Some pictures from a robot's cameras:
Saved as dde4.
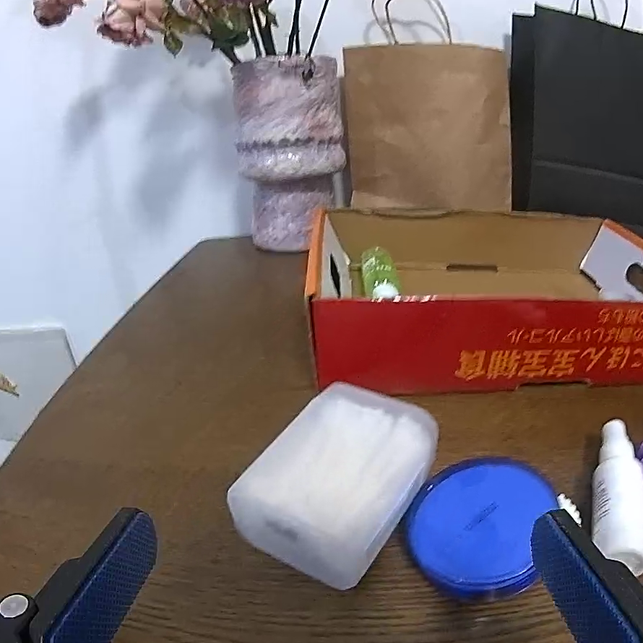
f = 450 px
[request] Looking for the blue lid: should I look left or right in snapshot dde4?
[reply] Right.
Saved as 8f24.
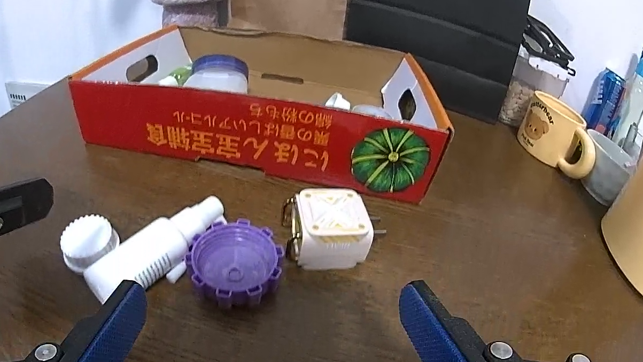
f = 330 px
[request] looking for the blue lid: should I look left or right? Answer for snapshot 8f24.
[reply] Left.
